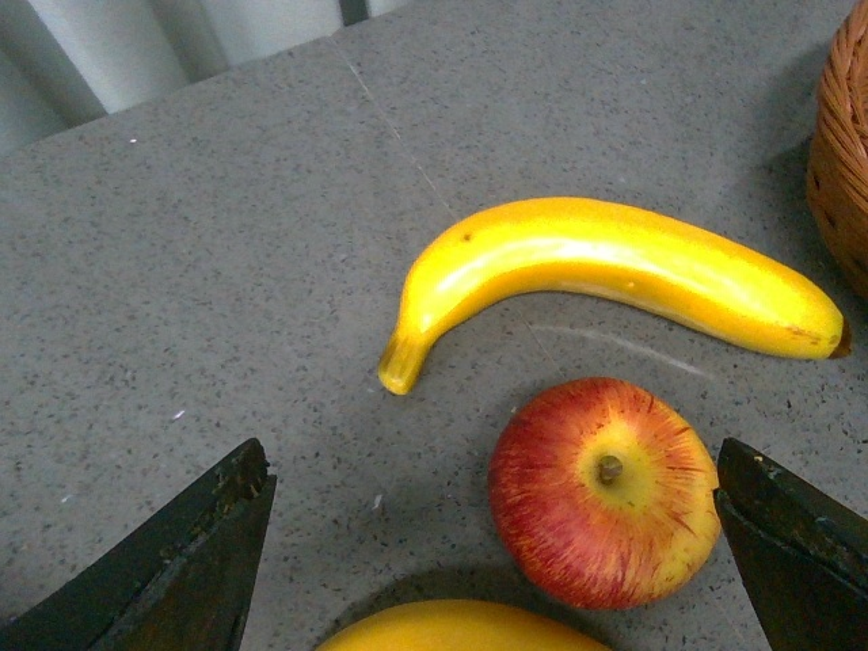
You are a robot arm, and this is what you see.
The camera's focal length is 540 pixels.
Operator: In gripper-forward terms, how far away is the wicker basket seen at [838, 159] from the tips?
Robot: The wicker basket is 14.8cm ahead.
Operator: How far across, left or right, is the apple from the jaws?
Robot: Approximately 4.2cm to the right.
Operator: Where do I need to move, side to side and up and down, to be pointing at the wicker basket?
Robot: Jog 15.7cm to the right and 2.2cm up.
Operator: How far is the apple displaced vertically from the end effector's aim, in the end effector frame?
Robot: A correction of 4.7cm down.
